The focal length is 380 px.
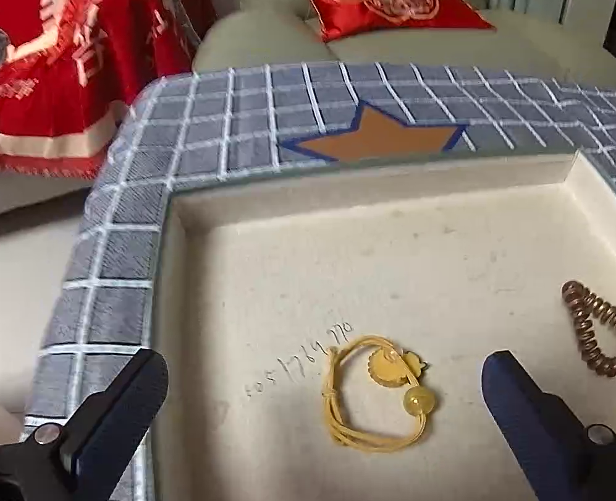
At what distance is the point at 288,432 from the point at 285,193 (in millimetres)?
130

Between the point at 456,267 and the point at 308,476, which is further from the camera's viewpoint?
the point at 456,267

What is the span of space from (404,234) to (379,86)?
20.0cm

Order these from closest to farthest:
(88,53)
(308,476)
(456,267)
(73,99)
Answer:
(308,476) → (456,267) → (88,53) → (73,99)

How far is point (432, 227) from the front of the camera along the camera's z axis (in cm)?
22.1

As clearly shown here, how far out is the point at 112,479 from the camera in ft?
0.228

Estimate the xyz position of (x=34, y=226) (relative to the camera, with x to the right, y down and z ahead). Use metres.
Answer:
(-0.894, -0.075, 1.009)

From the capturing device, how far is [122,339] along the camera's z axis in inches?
7.25

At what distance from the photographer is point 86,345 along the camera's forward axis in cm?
17.9

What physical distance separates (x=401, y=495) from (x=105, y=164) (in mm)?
322

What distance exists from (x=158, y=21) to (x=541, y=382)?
2.644 feet

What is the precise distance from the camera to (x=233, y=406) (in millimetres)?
159

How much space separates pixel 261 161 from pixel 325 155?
0.048 meters

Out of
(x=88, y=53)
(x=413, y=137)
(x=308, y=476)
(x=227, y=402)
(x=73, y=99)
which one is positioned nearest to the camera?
(x=308, y=476)

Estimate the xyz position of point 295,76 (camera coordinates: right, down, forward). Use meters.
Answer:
(-0.015, -0.179, 0.365)

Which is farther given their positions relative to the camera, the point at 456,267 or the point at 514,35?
the point at 514,35

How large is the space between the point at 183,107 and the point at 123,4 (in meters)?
0.477

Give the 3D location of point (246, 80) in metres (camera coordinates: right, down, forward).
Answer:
(-0.065, -0.175, 0.363)

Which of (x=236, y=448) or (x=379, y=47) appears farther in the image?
(x=379, y=47)

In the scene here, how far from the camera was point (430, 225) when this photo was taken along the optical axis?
0.730ft

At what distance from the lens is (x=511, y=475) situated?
129 mm

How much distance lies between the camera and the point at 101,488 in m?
0.064

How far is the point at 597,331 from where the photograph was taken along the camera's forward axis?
0.552 ft
